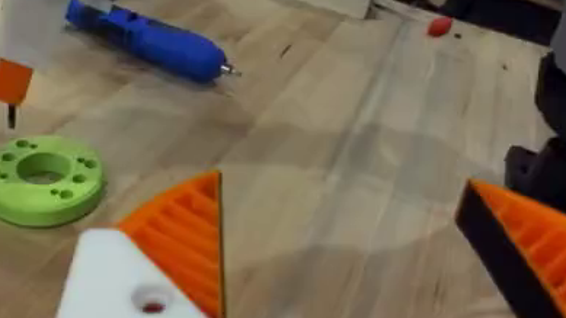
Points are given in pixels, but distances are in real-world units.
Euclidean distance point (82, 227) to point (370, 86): 40.8 cm
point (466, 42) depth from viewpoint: 85.4 cm
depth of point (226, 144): 49.2 cm
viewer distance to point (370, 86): 66.0 cm
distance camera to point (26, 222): 34.8 cm
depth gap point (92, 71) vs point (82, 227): 17.8 cm
